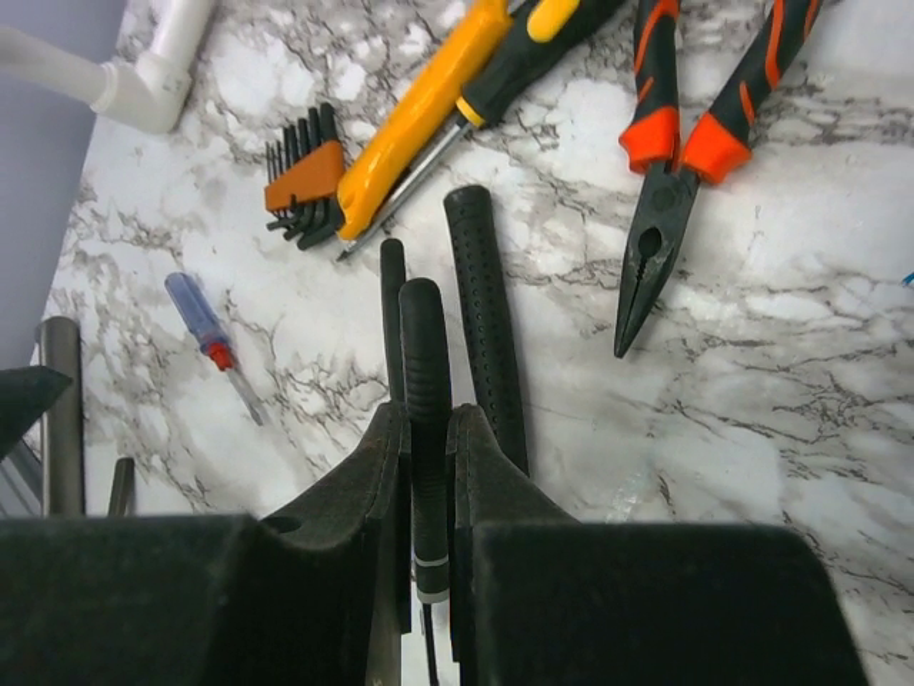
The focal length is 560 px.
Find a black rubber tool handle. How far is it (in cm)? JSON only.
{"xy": [467, 206], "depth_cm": 23.6}
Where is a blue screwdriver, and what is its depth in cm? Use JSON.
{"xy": [197, 315], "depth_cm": 34.7}
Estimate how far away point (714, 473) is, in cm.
19.1
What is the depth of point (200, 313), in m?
0.348
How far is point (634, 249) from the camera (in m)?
0.198
